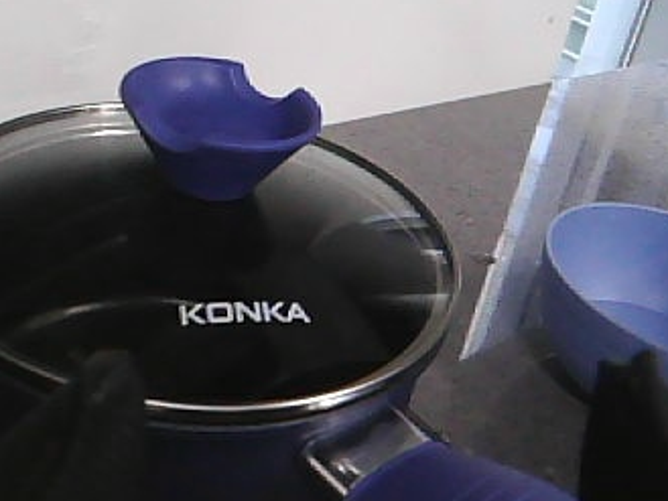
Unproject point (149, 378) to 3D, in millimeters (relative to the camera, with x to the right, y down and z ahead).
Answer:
(-45, 31, 251)

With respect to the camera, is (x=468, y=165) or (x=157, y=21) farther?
(x=468, y=165)

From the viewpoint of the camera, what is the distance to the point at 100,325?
0.262 m

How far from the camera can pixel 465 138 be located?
75.6cm

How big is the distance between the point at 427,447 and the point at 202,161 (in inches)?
3.89

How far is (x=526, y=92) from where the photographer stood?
86.0 centimetres

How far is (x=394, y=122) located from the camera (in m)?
0.756

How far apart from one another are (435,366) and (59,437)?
441 millimetres

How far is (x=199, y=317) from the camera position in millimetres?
267

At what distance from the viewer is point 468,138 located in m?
0.757

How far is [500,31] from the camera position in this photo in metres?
0.812

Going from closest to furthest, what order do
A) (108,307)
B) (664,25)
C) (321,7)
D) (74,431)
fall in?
(74,431), (108,307), (321,7), (664,25)

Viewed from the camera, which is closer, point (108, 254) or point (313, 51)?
point (108, 254)

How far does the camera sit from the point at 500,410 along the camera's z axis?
0.507 meters

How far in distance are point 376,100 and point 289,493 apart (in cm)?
51.6

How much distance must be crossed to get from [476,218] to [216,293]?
0.405 meters

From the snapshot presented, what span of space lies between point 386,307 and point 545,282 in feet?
0.777

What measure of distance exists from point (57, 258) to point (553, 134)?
580mm

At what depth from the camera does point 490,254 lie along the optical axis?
2.053 ft

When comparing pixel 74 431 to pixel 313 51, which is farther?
pixel 313 51

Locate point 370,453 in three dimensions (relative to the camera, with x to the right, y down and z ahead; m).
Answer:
(0.010, 0.053, 0.272)

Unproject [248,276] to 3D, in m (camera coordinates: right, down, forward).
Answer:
(-0.024, 0.007, 0.285)

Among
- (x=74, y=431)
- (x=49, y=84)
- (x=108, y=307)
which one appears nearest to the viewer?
(x=74, y=431)
